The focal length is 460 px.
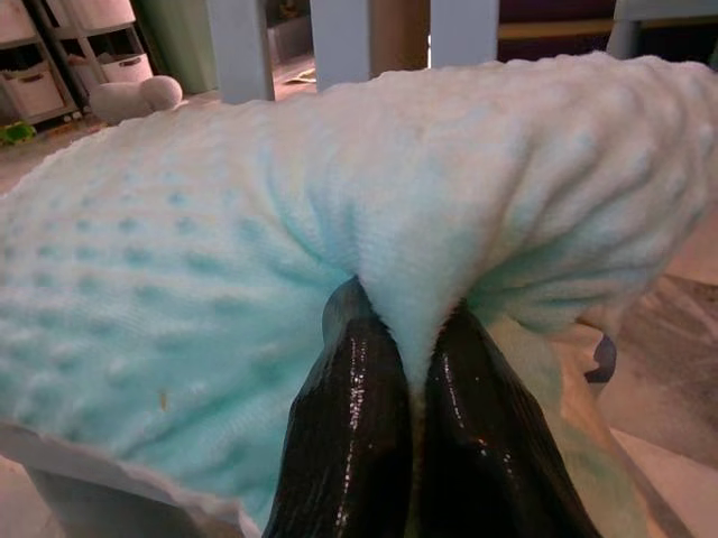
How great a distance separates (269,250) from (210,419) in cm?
4.4

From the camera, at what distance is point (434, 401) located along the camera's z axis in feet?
0.218

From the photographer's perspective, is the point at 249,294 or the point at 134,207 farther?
the point at 134,207

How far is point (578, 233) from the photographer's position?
0.105 m

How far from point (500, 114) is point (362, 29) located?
280mm

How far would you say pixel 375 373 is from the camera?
0.065 m

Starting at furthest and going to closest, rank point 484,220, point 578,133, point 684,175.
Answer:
point 684,175 → point 578,133 → point 484,220

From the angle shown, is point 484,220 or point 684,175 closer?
point 484,220

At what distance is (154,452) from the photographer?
0.116m

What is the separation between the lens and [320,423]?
2.40 inches

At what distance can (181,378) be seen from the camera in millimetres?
113

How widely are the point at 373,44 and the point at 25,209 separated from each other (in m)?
0.271

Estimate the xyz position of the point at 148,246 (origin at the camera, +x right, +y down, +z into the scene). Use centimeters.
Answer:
(-5.9, -0.6, 12.8)

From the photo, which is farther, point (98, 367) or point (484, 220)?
point (98, 367)

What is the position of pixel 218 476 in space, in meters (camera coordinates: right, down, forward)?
(-0.034, 0.051, 0.109)

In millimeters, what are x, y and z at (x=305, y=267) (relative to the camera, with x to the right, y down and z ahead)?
(-12, 0, 106)

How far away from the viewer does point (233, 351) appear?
0.360 ft

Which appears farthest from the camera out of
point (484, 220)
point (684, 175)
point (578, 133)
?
point (684, 175)

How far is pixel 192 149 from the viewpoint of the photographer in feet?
0.523

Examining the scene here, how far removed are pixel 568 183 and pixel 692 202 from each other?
0.192 feet

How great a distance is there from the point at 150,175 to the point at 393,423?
0.439ft

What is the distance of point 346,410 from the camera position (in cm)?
6.2

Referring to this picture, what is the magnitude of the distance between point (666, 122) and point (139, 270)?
149 mm
